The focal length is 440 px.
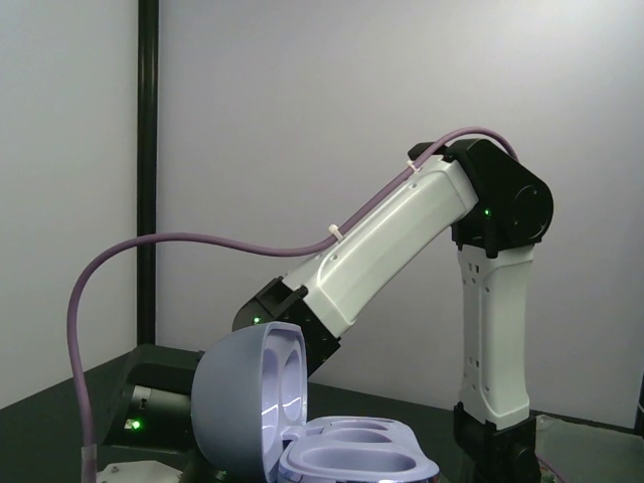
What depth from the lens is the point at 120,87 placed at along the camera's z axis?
3.026 feet

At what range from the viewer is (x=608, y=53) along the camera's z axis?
672 millimetres

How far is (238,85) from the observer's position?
0.91m

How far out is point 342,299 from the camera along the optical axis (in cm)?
34.6

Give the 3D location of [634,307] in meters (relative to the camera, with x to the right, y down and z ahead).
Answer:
(0.529, 0.112, 0.697)

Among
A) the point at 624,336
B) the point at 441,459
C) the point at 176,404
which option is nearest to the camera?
the point at 176,404

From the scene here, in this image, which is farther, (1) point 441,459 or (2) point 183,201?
(2) point 183,201

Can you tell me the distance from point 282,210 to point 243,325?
1.865 ft

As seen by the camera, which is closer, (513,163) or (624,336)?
(513,163)

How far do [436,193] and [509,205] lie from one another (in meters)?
0.07

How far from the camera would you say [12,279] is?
0.76m

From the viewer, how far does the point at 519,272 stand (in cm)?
41.2

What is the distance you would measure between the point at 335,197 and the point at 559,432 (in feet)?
1.89

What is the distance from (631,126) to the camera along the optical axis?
0.67 m

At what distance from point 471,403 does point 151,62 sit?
91.0cm

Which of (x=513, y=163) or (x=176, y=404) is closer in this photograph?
(x=176, y=404)

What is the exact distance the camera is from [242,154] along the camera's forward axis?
0.93 m

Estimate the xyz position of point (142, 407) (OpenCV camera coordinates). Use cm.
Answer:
(-12.1, 11.2, 30.3)

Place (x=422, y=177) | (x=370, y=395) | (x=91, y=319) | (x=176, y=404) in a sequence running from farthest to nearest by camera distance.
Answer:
(x=91, y=319)
(x=370, y=395)
(x=422, y=177)
(x=176, y=404)

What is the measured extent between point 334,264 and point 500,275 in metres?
0.17

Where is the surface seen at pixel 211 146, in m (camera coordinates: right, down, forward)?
(-0.232, -0.202, 0.950)

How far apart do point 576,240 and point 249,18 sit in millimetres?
751

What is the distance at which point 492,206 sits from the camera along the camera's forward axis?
1.229ft
